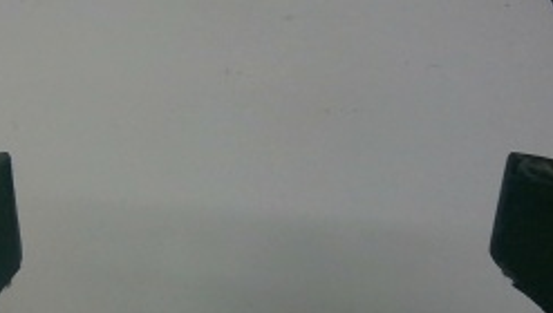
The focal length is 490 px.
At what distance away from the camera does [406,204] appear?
7.80 inches

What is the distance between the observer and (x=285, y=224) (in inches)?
7.46

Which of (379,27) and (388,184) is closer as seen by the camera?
(388,184)

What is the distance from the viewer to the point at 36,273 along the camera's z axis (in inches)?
6.68

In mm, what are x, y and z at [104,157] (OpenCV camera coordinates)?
(-75, 1, 202)

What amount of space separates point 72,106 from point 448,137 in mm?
170

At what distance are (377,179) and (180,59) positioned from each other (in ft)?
0.369

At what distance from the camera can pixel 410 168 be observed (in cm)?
20.9

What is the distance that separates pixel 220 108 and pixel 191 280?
3.28 inches

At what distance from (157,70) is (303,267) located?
12.1cm

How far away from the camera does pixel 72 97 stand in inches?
8.75

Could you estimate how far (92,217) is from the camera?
0.185 meters

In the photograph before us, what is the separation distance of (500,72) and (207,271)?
168 mm

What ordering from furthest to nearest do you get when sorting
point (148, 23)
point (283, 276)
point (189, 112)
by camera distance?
point (148, 23) → point (189, 112) → point (283, 276)

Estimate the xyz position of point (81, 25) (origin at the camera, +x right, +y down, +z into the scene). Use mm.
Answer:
(-107, -72, 254)

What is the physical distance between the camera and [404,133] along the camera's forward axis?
0.723ft

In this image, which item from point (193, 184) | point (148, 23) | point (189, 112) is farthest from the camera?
point (148, 23)

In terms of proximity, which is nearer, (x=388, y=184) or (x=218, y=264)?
(x=218, y=264)

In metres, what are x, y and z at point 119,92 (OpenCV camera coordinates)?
(-0.075, -0.031, 0.225)

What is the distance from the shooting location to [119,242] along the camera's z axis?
0.180m

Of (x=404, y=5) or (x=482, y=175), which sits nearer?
(x=482, y=175)

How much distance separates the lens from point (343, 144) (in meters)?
0.215

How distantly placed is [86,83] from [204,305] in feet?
0.413
